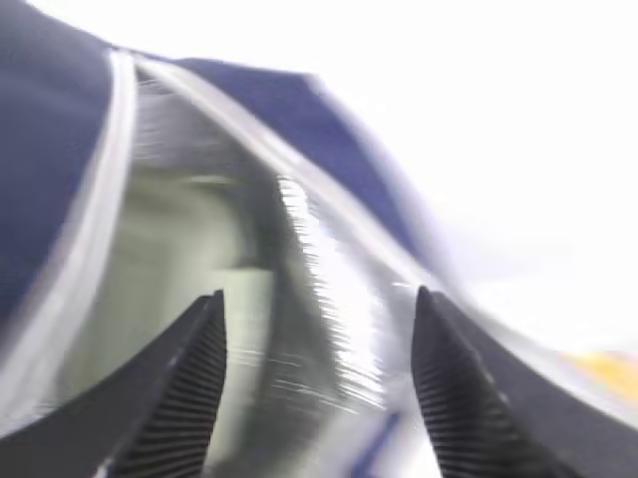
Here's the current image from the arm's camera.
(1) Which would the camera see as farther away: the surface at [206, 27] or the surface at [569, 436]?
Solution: surface at [206, 27]
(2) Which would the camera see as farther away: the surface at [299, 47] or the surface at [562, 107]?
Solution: surface at [299, 47]
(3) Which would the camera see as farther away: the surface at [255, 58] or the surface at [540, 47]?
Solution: surface at [255, 58]
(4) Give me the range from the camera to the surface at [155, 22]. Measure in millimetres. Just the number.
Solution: 321
